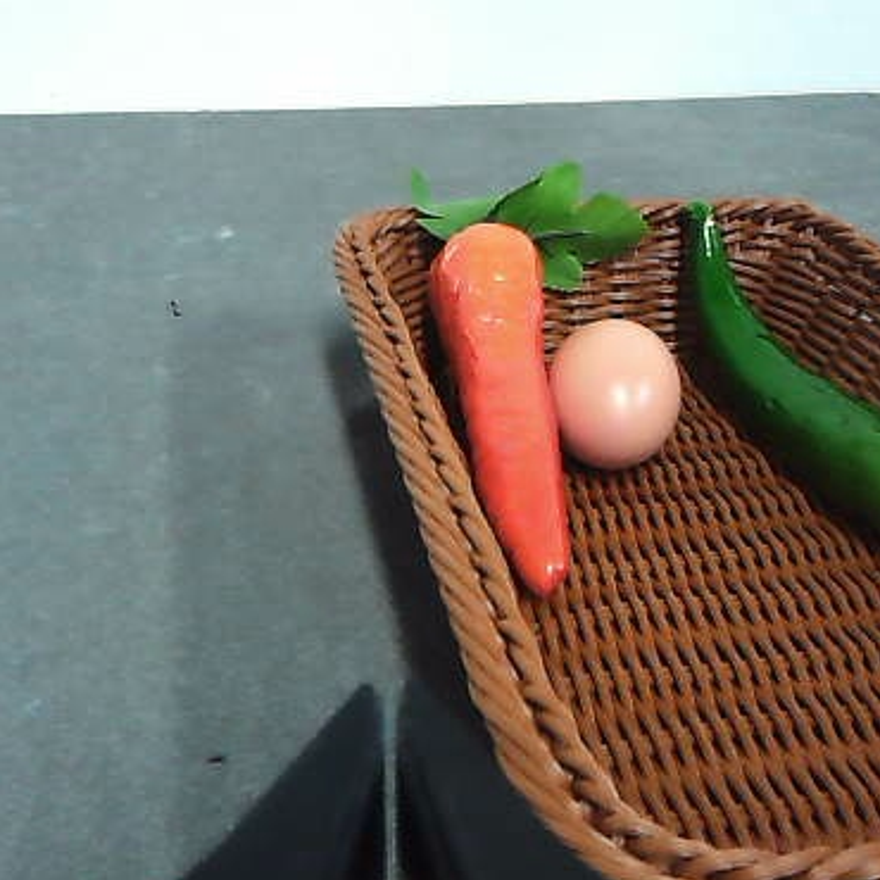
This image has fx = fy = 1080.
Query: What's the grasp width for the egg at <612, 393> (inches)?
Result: 1.6 inches or so.
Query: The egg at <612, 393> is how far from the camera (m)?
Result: Close to 0.335 meters.
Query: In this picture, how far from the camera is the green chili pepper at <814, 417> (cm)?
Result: Roughly 34.2 centimeters from the viewpoint.
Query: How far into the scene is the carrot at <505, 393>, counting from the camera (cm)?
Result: It's roughly 33.0 centimeters from the lens.
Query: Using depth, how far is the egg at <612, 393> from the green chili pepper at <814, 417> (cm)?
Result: Best guess: 6.5 centimeters.
